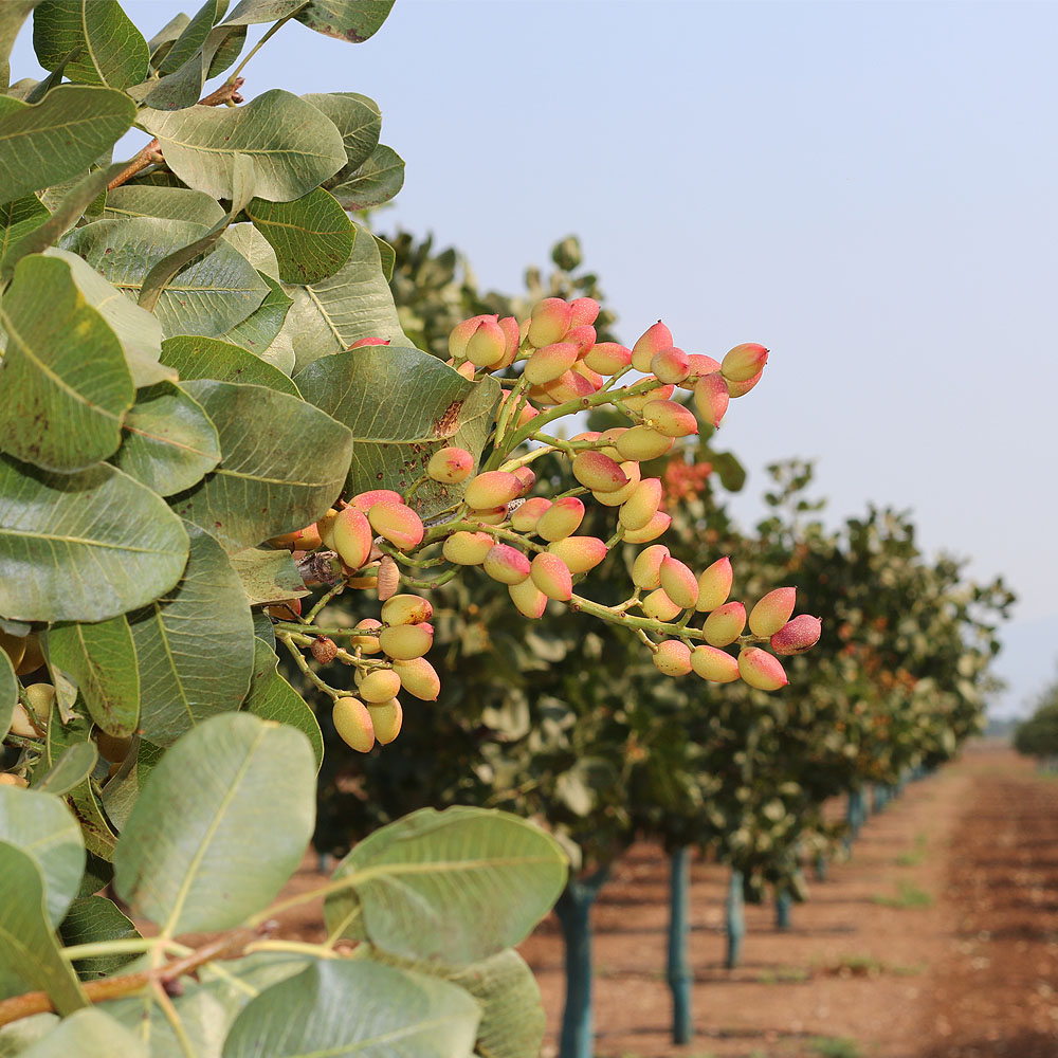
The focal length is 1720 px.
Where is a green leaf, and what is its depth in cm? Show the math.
Position in the image: (447, 886)
Opposite edges: (324, 905), (565, 864)
Size in pixels = √((565 - 324)² + (905 - 864)²) = 244 px
True size ≈ 7.3 cm
Depth = focal length · true size / size in pixels = 1720 · 7.3 / 244 = 51.5 cm
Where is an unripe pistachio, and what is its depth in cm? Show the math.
Position in the image: (352, 536)
Opposite edges: (348, 507), (356, 568)
Size in pixels = √((356 - 348)² + (568 - 507)²) = 62 px
True size ≈ 2.4 cm
Depth = focal length · true size / size in pixels = 1720 · 2.4 / 62 = 66.6 cm
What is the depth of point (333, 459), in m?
0.628
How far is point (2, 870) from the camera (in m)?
0.491
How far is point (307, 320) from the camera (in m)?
0.783
